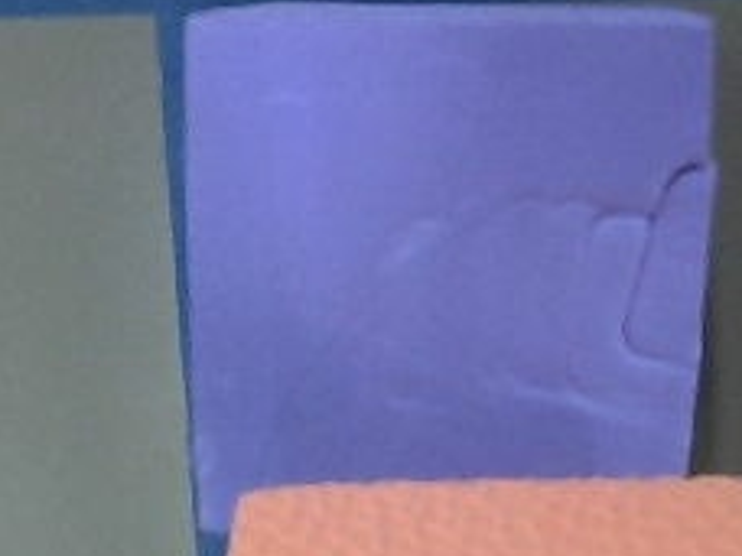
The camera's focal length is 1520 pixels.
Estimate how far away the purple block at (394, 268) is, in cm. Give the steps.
Actual span ≈ 5.9 cm
Opposite edges: (187, 268), (704, 268)
Span in the image = 704 - 187 = 517 px
Depth = focal length × actual span / span in the image = 1520 × 5.9 / 517 = 17.3 cm
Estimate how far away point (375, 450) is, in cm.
17.9
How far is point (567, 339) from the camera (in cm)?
17.4
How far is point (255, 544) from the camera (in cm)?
14.1
